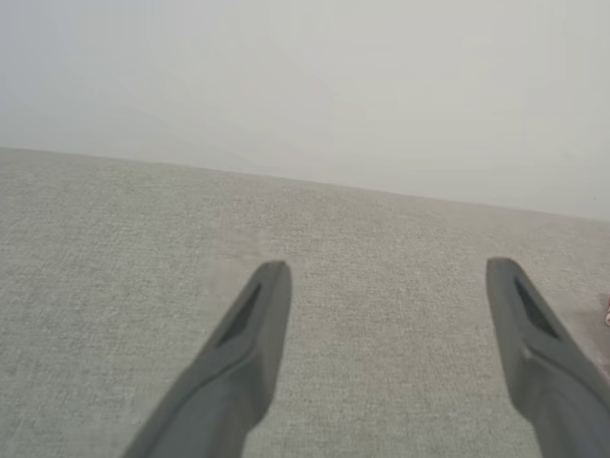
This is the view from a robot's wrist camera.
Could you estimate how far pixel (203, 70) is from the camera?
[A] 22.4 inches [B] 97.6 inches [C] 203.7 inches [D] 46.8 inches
A

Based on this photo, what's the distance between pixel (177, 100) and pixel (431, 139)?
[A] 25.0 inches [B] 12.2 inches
B

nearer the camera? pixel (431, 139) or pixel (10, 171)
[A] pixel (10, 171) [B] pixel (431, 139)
A

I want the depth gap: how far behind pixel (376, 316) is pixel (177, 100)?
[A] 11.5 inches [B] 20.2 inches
A

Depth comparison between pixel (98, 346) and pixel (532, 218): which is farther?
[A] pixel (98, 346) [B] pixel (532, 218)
B

